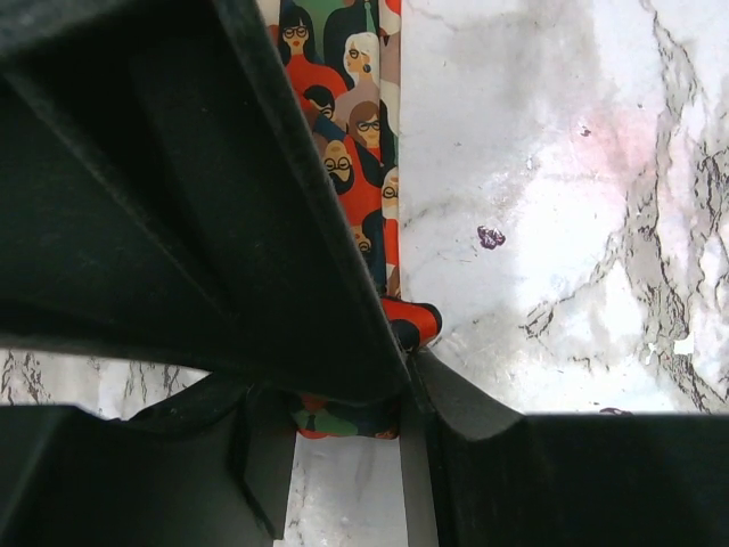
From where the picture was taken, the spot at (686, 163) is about 15.3 cm away.
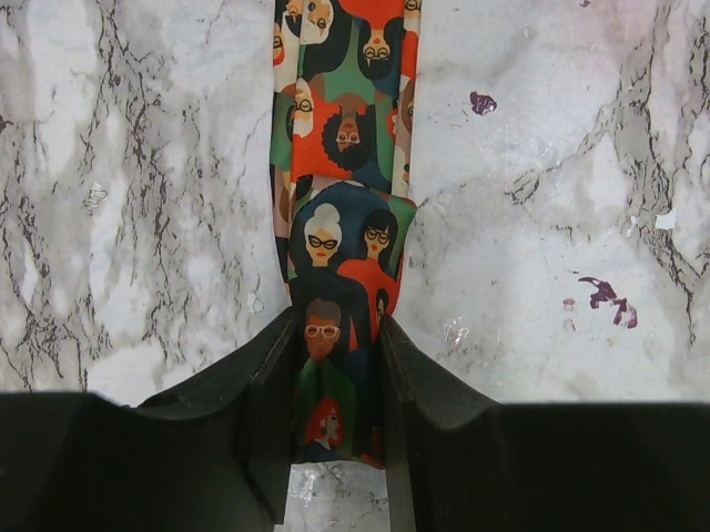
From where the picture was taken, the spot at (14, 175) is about 15.5 cm away.
